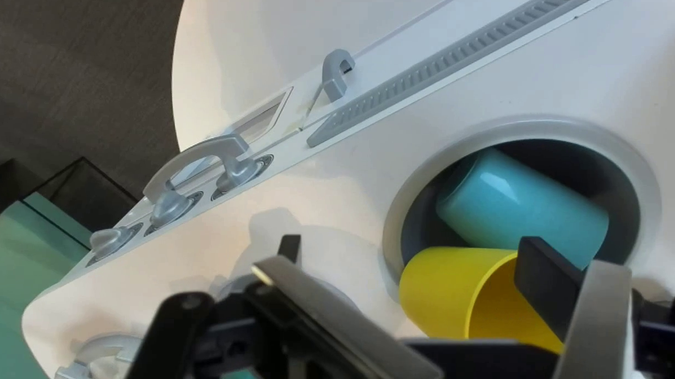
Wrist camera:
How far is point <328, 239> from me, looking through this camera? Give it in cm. 27.3 centimeters.
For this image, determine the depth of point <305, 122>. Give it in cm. 34.2 centimeters.
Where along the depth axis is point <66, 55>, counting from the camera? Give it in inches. 55.8 inches.
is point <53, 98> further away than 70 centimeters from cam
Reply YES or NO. YES.
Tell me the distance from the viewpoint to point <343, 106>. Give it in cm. 30.9 centimeters.
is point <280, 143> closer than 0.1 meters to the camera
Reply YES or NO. NO.
